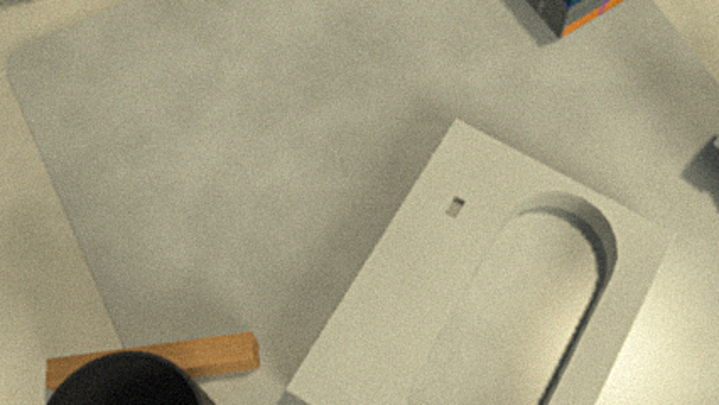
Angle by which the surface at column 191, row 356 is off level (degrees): 1 degree
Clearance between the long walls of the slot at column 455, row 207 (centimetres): 0.5 cm
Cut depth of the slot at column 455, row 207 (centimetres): 0.4 cm
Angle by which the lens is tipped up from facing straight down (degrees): 21 degrees
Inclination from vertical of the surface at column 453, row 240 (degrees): 90 degrees
